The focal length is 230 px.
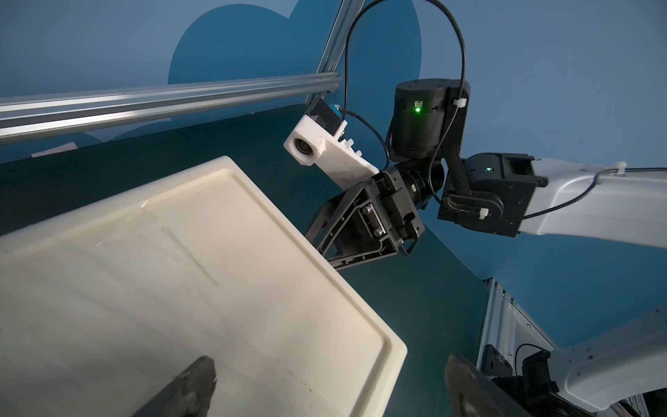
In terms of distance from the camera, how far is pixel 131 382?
3.58 inches

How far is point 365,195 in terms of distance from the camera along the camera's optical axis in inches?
8.12

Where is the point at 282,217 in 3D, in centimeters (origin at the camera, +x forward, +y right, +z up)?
(16.4, -3.2, 0.6)

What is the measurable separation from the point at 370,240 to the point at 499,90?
1.575 ft

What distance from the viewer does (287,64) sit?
1.740 ft

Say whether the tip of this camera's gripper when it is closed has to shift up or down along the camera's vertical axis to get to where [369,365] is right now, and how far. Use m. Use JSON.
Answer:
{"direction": "down", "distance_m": 0.029}

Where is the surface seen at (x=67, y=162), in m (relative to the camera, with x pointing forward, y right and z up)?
(0.322, -0.362, 0.083)

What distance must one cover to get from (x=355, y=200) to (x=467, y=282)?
528 mm

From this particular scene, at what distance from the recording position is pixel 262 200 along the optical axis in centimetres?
16.2

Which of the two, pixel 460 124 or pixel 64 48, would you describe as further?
pixel 64 48

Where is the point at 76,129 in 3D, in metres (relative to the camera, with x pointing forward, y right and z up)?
(0.298, -0.322, 0.117)

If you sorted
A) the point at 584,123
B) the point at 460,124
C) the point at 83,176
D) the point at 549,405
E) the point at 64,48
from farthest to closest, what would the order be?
1. the point at 584,123
2. the point at 549,405
3. the point at 83,176
4. the point at 64,48
5. the point at 460,124

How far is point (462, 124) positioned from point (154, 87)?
1.426 ft

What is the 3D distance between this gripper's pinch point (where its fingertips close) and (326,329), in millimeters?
46

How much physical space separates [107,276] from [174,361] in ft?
0.156

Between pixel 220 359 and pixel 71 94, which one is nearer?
pixel 220 359

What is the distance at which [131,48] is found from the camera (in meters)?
0.317

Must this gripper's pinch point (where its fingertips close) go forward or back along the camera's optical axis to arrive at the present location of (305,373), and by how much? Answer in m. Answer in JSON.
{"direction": "forward", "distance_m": 0.028}

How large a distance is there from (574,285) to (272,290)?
0.740m

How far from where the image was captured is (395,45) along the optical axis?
530 millimetres

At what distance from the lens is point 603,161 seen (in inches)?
17.02

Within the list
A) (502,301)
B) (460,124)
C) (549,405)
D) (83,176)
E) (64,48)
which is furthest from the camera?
(502,301)

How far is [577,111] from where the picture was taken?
1.392ft

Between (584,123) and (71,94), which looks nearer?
(71,94)

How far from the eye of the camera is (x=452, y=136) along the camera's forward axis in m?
0.219

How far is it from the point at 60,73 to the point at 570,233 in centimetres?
59.3

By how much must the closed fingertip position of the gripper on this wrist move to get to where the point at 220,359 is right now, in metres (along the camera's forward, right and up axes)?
(0.013, -0.051, -0.007)
